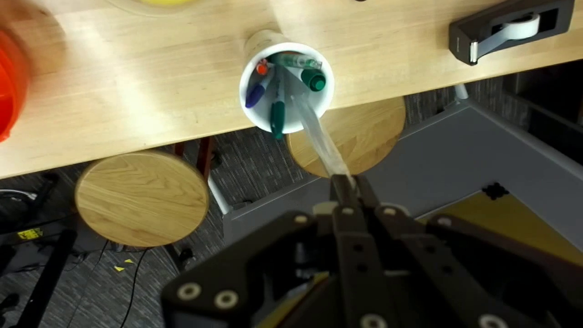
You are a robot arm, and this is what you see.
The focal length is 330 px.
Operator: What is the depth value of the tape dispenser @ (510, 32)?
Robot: It's roughly 42.3 cm from the lens.
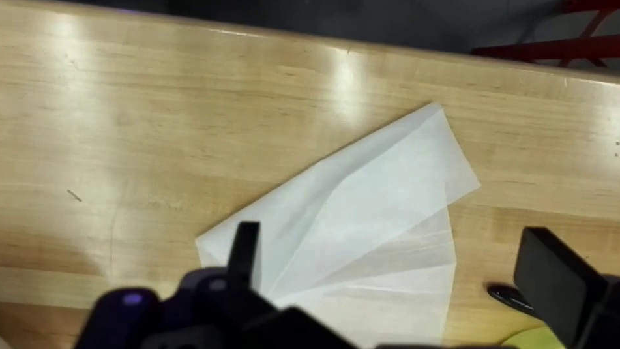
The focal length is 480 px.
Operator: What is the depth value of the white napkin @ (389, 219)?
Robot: It's roughly 34.2 cm from the lens.
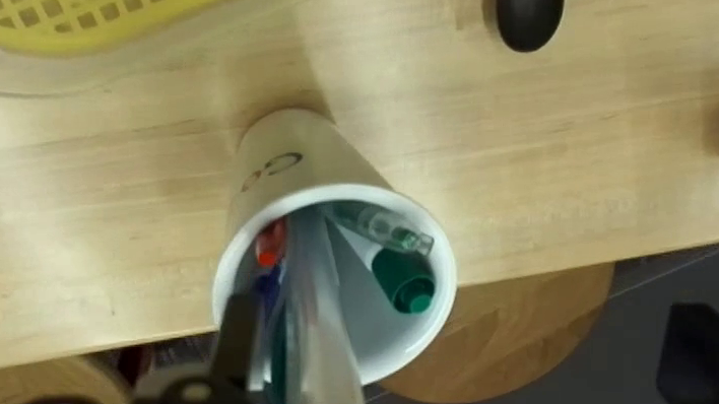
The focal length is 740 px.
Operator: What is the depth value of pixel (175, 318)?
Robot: It's roughly 41.7 cm from the lens.
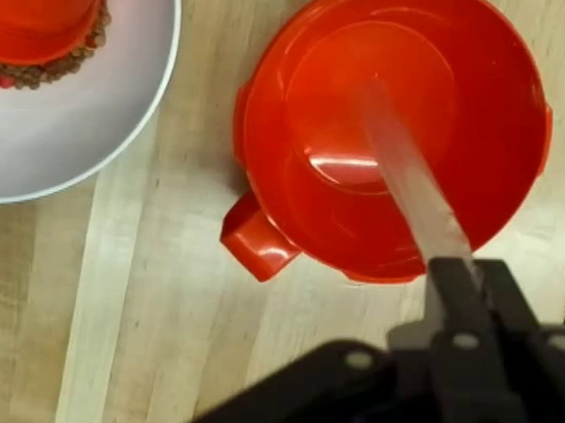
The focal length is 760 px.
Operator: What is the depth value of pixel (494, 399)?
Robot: It's roughly 10.1 cm from the lens.
